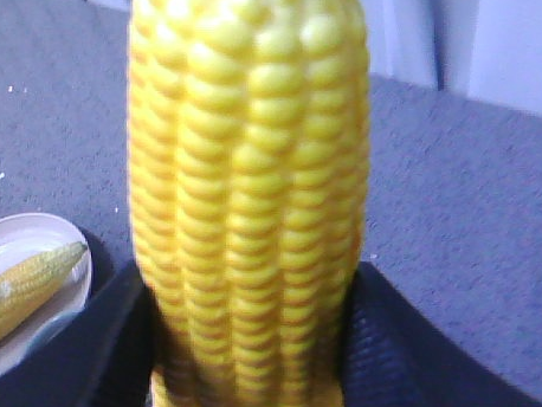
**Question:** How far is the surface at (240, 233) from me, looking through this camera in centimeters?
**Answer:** 8.8

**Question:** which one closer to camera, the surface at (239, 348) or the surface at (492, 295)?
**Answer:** surface at (239, 348)

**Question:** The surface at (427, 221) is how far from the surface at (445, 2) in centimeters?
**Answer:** 19.6

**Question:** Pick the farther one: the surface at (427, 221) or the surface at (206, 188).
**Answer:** surface at (427, 221)

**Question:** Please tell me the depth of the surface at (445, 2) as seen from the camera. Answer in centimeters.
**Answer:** 51.9

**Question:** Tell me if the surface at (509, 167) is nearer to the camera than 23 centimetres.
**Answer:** no

